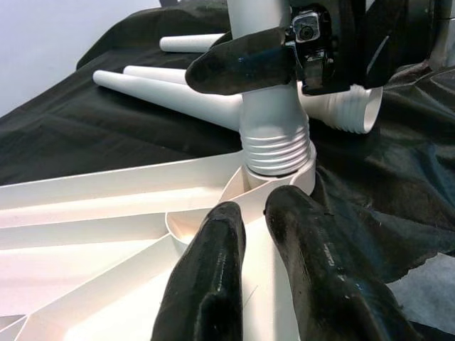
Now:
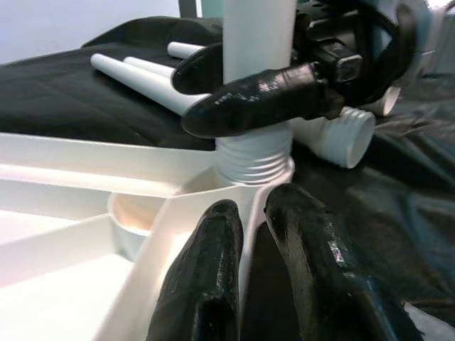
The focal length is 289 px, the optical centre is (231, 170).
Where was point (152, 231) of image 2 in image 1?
hidden
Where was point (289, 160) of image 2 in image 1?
[308, 149]
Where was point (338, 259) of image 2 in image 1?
on the gripper
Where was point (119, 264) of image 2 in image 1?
hidden
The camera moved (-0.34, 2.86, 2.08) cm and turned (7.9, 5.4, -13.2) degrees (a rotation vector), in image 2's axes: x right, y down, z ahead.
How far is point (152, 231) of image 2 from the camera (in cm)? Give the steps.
Match in image 1: hidden, so can't triangulate
Estimated depth ≈ 13.8 cm
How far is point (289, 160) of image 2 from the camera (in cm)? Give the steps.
Match in image 1: (308, 149)
Lens distortion: small
Without the rotation = (308, 149) rotated by (-7.9, -5.4, 13.2) degrees = (278, 203)
Disparity in y = 203 - 160 = 43 px
Pixels from centre = 203 - 170 = 33 px
Depth = (focal length × move down - pixels from centre × move ahead) / disparity = (289 × 2.86 - 33 × 2.08) / 43 = (826.54 - 68.64) / 43 = 757.9 / 43 = 17.6 cm
